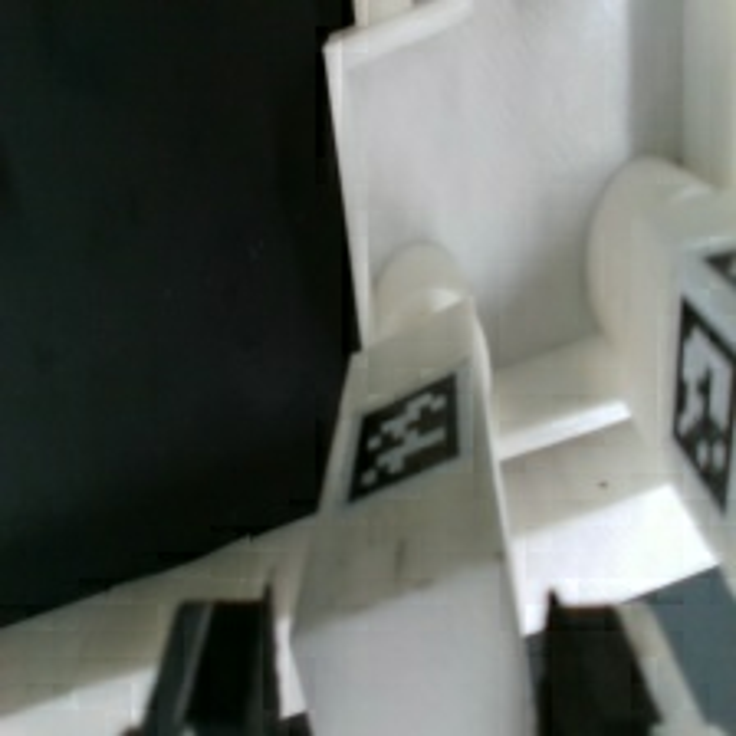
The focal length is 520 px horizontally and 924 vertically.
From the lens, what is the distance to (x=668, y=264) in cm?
12.0

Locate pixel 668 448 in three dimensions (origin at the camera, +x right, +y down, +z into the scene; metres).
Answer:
(0.069, 0.011, 0.122)

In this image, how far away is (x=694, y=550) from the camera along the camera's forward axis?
0.153m

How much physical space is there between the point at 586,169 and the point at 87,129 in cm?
14.7

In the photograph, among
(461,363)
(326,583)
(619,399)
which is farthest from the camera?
(619,399)

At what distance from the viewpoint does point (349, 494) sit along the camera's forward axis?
0.268 feet

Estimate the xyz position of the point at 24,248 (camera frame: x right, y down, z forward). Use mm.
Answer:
(-106, -19, 158)

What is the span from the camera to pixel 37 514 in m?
0.177

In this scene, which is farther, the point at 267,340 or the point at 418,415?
the point at 267,340

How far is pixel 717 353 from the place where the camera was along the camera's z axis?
0.336 feet

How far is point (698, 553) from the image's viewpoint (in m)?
0.154

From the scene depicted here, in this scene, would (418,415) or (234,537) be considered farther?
(234,537)

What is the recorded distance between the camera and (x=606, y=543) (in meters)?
0.153

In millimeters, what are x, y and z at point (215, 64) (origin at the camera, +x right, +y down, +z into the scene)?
(-45, -48, 148)

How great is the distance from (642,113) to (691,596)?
0.105 m

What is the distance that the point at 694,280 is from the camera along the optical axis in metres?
0.111

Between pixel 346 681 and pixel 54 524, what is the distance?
0.499 feet

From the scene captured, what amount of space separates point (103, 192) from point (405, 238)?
9.1cm

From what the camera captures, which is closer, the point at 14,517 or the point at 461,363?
the point at 461,363

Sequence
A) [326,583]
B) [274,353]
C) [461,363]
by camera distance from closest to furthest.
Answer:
[326,583], [461,363], [274,353]

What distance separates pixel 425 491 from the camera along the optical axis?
76 millimetres

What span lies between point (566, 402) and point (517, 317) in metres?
0.022

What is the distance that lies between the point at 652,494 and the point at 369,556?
110 mm
